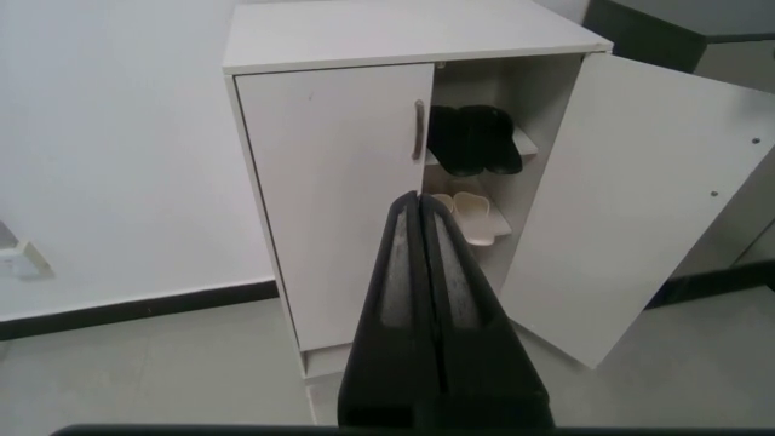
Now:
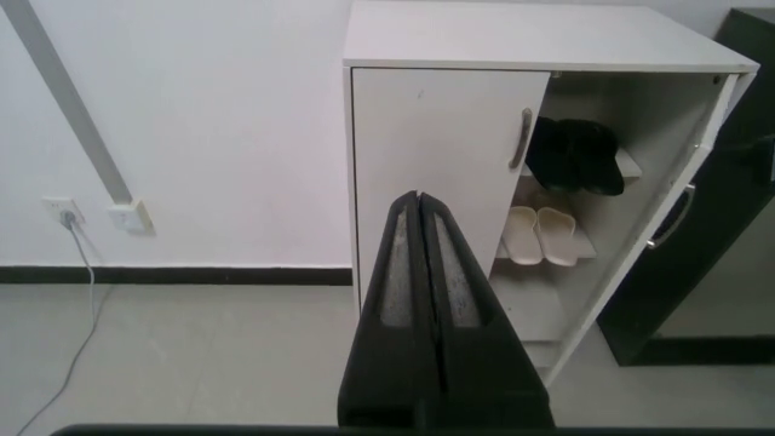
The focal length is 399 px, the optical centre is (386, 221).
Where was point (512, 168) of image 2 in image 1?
[416, 160]
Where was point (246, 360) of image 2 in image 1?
[181, 394]
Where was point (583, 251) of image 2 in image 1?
[499, 229]
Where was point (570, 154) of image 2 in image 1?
[471, 139]
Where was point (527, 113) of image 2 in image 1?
[419, 104]
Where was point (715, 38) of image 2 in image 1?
[581, 21]
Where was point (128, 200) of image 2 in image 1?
[13, 243]
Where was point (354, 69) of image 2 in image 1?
[236, 77]
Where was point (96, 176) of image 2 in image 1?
out of view
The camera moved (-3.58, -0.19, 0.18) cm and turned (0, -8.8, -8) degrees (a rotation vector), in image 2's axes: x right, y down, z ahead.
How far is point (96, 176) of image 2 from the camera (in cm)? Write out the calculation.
Same point in image 1: out of view, so can't triangulate
Depth ≈ 86.5 cm
